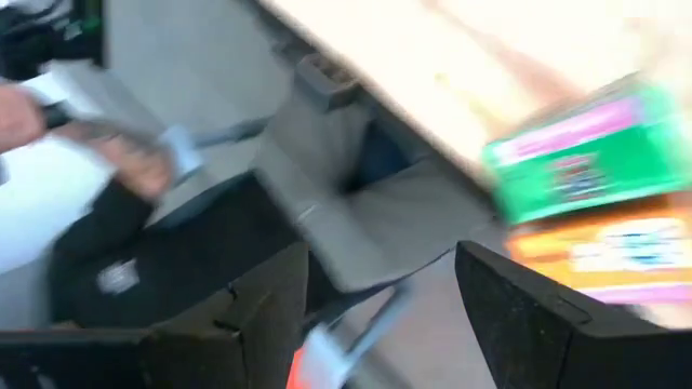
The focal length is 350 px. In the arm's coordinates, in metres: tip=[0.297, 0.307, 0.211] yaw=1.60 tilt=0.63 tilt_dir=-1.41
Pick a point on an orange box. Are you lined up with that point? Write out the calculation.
Orange box: at (613, 249)
Spot straight below the gripper: (532, 122)
Offset right in the picture ~ 0.062 m
Offset up in the picture ~ -0.027 m
Picture right, in the arm's axes = (cos(yaw), sin(yaw)) = (cos(1.60), sin(1.60)) = (-0.029, 1.000)
Picture up, in the arm's axes = (-sin(yaw), cos(yaw)) = (-1.000, -0.029)
Move = offset right * picture right + offset up * picture up = 0.062 * (-0.029, 1.000) + (-0.027) * (-1.000, -0.029) = (0.025, 0.063) m
New position = tip + move = (0.297, 0.307) + (0.025, 0.063) = (0.322, 0.370) m
Length of the move = sqrt(0.025**2 + 0.063**2) = 0.068 m
Lined up (within 0.02 m)? 0.068 >= 0.02, so no
